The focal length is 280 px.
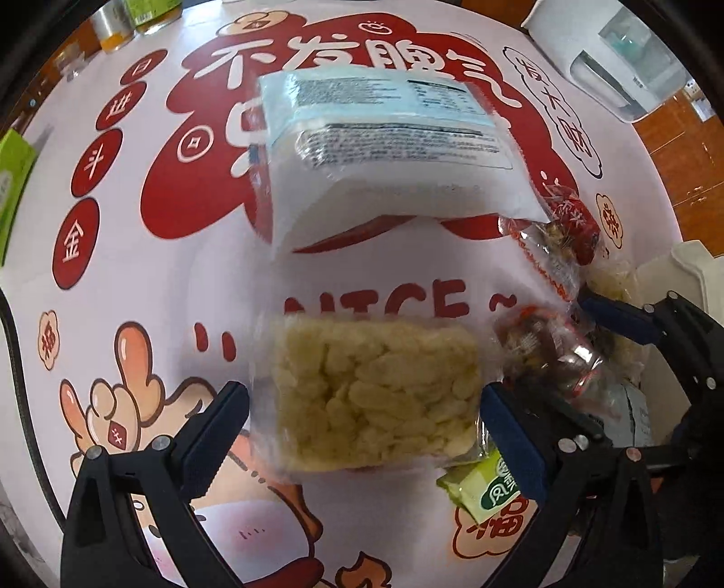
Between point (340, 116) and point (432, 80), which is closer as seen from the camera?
point (340, 116)

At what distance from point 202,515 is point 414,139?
21.8 cm

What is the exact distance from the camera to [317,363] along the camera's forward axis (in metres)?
0.095

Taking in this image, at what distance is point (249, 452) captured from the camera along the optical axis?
10.9 centimetres

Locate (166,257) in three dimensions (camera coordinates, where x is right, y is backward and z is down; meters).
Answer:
(-0.098, -0.115, -0.025)

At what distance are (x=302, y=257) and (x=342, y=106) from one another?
0.256 feet

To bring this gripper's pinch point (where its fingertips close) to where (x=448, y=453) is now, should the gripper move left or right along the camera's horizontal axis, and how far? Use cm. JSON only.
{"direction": "right", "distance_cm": 3.6}

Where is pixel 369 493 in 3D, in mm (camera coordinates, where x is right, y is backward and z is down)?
(4, -115, 92)

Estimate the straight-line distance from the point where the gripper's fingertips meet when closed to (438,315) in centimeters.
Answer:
4.9

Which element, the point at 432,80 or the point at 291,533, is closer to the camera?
the point at 291,533

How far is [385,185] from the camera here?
10.8 cm

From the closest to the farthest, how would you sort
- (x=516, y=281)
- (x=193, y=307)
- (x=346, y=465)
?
(x=346, y=465), (x=193, y=307), (x=516, y=281)

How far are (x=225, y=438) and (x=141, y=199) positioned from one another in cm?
13.8

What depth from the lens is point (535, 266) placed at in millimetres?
147

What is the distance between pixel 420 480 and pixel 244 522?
94 millimetres

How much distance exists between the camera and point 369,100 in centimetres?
11.4

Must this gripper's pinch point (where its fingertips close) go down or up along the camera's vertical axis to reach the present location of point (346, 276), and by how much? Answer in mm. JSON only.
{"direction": "up", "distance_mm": 49}

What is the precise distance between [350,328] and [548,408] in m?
0.095

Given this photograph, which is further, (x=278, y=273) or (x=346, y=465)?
(x=278, y=273)

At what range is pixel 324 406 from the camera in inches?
3.67

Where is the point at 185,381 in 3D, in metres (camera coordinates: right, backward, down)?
(-0.082, -0.109, 0.035)

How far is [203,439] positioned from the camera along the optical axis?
0.232 ft

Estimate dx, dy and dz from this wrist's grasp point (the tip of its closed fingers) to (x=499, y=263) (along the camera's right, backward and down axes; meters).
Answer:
(0.079, -0.012, -0.059)

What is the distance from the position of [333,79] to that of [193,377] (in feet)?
0.559

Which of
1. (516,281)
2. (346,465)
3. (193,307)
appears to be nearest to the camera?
(346,465)

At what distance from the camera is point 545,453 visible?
0.060m

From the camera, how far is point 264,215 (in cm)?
12.6
